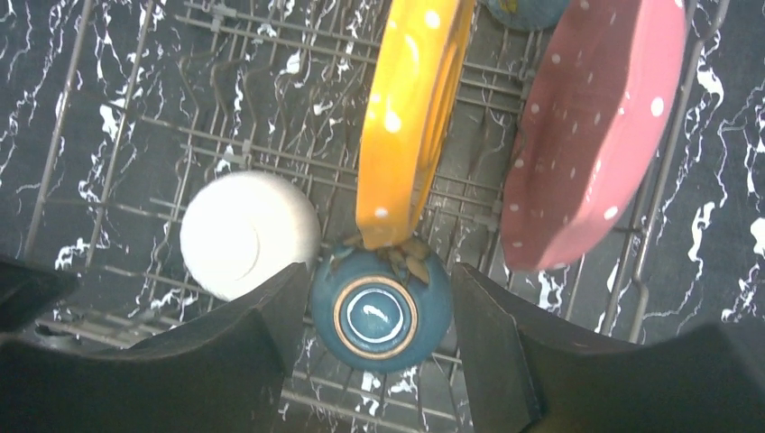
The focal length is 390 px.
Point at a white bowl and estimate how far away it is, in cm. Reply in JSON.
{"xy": [251, 232], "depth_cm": 28.8}
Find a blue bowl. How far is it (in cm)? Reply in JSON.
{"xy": [381, 313], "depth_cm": 27.9}
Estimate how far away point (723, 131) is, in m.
0.33
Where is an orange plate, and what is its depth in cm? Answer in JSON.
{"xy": [426, 38], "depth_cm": 16.4}
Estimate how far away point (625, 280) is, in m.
0.34
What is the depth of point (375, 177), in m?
0.18
